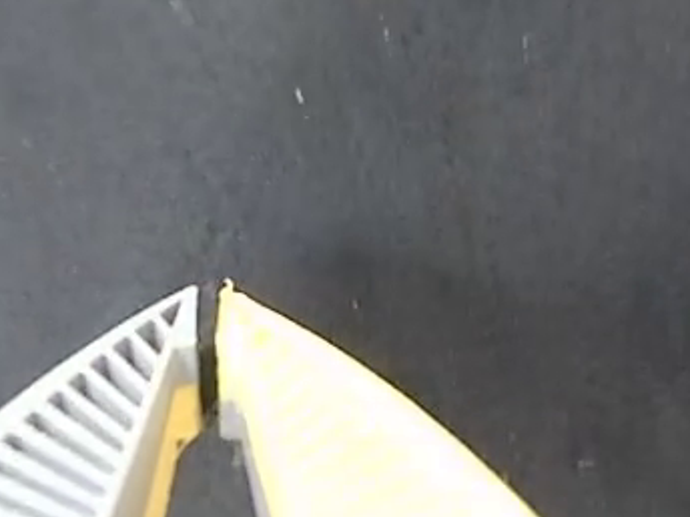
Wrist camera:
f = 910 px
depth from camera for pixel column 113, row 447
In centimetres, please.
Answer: 9.5
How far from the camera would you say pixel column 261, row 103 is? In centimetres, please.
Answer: 14.2
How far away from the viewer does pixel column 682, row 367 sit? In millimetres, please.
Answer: 137
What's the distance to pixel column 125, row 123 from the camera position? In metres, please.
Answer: 0.144
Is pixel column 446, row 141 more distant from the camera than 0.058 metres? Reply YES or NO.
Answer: YES
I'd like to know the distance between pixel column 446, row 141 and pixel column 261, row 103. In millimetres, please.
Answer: 29
